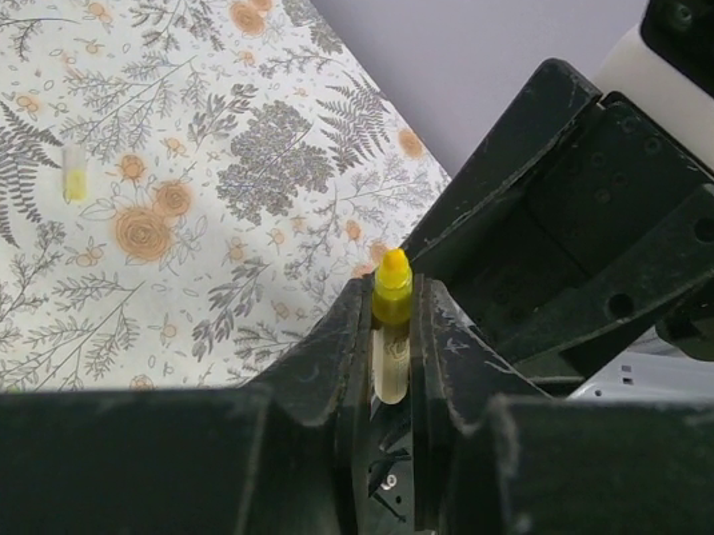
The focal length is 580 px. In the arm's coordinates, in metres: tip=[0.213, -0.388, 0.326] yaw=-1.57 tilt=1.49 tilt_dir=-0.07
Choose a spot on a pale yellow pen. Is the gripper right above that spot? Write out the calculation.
Pale yellow pen: at (391, 290)
Going straight down, the gripper lands at: (47, 465)
Gap right in the picture ≈ -0.017 m (measured parallel to the ground, though from here the point appears right of the landing spot)
Gap up in the picture ≈ -0.012 m (measured parallel to the ground, though from here the point appears above the landing spot)
Picture right, in the arm's axes = (cos(yaw), sin(yaw)) = (cos(-1.57), sin(-1.57)) = (0.001, -1.000)
Picture up, in the arm's axes = (-sin(yaw), cos(yaw)) = (1.000, 0.001)
Move = gap right × picture right + gap up × picture up = -0.017 × (0.001, -1.000) + (-0.012) × (1.000, 0.001) = (-0.012, 0.017) m
New position = tip + move = (0.213, -0.388) + (-0.012, 0.017) = (0.201, -0.371) m
Distance to move = √((-0.012)² + 0.017²) = 0.021 m
Lined up (within 0.02 m)? 0.021 ≥ 0.02, so no
